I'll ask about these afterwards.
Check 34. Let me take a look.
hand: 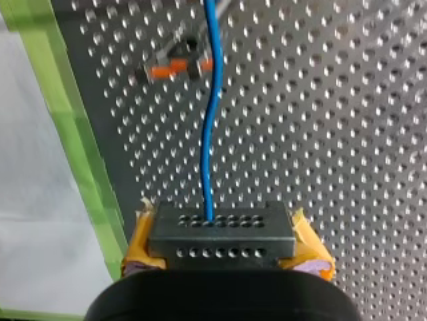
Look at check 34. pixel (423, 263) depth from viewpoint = 42.4 cm
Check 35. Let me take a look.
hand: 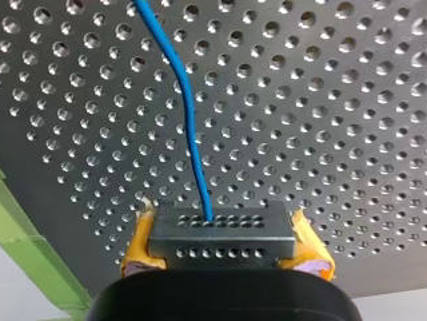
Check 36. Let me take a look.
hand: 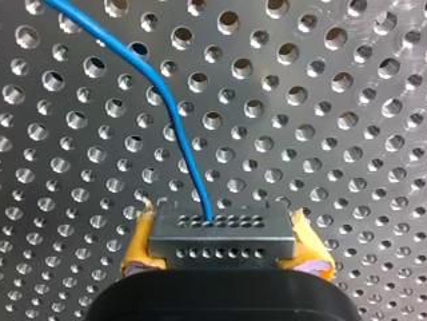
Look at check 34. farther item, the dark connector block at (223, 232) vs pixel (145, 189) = Pixel (145, 189)
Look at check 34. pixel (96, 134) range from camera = 41.1 cm
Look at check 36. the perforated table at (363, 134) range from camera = 19.5 cm
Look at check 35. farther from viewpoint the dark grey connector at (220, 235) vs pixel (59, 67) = Pixel (59, 67)
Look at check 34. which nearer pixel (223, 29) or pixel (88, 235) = Pixel (223, 29)
